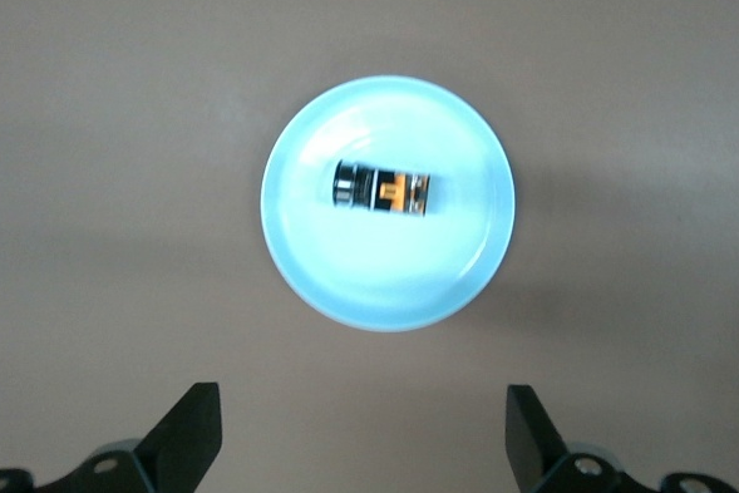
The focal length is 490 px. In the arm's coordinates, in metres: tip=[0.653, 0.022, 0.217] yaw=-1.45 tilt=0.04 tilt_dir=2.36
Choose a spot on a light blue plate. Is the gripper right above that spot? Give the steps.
Light blue plate: at (380, 271)
Going straight down, the gripper lands at: (389, 277)
Gap right in the image ≈ -0.006 m
Gap up in the image ≈ 0.005 m
Image right, in the arm's axes = (cos(yaw), sin(yaw)) = (cos(-1.45), sin(-1.45)) = (0.121, -0.993)
Image up, in the arm's axes = (-sin(yaw), cos(yaw)) = (0.993, 0.121)
Move = gap right · image right + gap up · image up = -0.006 · (0.121, -0.993) + 0.005 · (0.993, 0.121) = (0.004, 0.007) m
Target = tip + move = (0.653, 0.022) + (0.004, 0.007) = (0.657, 0.029) m
Distance to move = √(0.004² + 0.007²) = 0.008 m
Lined up (within 0.02 m)? 0.008 < 0.02, so yes
